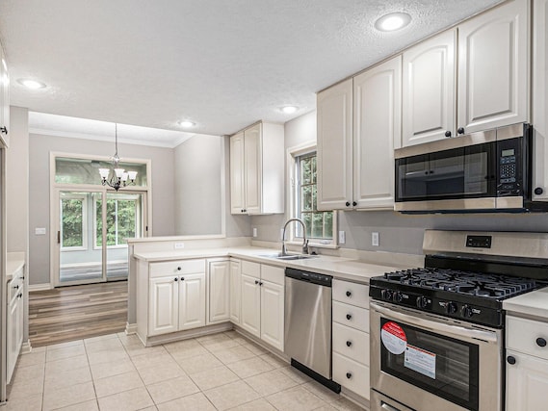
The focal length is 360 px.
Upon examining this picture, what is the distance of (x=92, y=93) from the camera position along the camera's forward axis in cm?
330

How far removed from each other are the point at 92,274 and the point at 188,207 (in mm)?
2216

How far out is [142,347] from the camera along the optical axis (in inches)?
143

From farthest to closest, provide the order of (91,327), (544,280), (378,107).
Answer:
(91,327) → (378,107) → (544,280)

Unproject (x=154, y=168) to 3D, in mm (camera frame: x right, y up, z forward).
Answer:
(-2521, 774, 7619)

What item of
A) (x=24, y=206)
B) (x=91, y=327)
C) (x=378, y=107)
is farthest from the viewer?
(x=91, y=327)

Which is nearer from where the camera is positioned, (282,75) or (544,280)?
(544,280)

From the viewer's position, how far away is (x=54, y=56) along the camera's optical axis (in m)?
2.57

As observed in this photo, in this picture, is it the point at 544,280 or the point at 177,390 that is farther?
the point at 177,390

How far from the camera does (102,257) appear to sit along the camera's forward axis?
22.9 feet

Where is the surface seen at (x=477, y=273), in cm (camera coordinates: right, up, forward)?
(125, -42, 216)

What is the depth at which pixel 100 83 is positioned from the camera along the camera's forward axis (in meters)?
3.05

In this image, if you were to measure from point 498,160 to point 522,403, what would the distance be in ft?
3.72

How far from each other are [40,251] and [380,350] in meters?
6.33

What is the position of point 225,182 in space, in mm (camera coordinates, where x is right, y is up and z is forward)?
(-660, 318, 4927)

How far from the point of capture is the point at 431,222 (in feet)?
8.21

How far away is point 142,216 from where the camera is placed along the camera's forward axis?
755cm

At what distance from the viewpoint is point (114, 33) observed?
2.24 metres

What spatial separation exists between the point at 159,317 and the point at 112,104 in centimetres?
219

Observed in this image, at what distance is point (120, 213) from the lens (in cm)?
737

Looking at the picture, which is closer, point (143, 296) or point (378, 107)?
point (378, 107)

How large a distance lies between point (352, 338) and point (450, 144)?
1.40 metres

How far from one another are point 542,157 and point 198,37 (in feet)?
6.74
